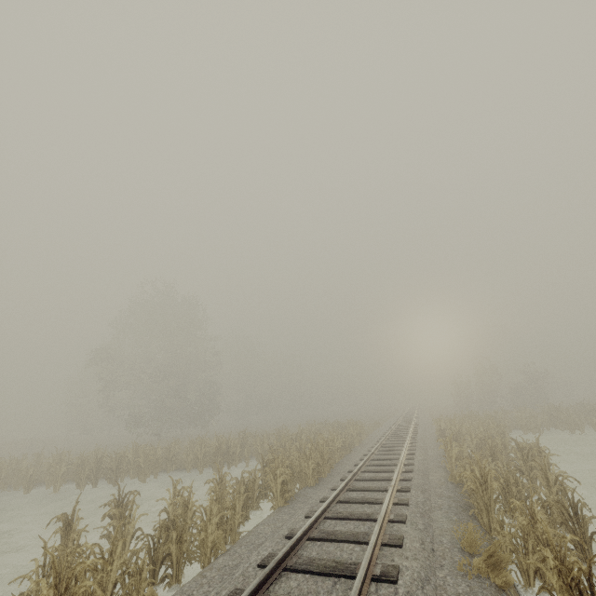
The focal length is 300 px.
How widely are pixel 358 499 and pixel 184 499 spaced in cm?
490

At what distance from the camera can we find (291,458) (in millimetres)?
12547

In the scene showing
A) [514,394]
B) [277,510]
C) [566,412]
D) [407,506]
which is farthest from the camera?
[514,394]

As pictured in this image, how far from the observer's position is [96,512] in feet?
41.0

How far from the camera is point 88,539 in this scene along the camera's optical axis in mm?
9922

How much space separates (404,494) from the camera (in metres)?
8.82

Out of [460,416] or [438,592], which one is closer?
[438,592]

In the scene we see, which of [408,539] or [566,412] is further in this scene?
[566,412]

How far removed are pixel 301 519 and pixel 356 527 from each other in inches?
60.2

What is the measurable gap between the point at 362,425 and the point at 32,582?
21.1m

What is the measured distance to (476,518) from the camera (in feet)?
25.2

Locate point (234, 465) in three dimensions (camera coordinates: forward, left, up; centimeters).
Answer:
(1941, 415, -1089)

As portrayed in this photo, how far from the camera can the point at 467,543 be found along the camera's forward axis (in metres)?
5.72

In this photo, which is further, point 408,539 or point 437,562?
point 408,539

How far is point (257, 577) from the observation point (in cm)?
475

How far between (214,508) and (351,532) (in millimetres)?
3676

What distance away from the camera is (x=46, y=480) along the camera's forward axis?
1700 centimetres

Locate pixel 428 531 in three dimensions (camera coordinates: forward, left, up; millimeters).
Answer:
(6613, -2904, -5177)

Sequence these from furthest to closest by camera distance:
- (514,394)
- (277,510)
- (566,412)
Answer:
(514,394) > (566,412) > (277,510)
